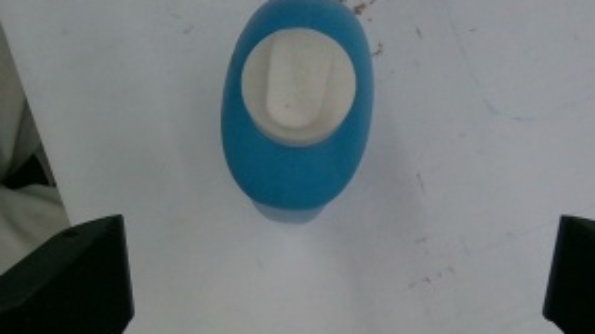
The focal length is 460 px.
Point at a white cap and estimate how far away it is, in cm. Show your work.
Location: (297, 76)
Edges: (298, 30), (298, 143)
Size in pixels = 143 - 30 = 113 px
Actual size ~ 3.1 cm
Depth = focal length * actual size / size in pixels = 460 * 3.1 / 113 = 12.6 cm
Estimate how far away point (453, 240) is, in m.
0.318
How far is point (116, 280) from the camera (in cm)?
9.1
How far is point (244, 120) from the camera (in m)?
0.145
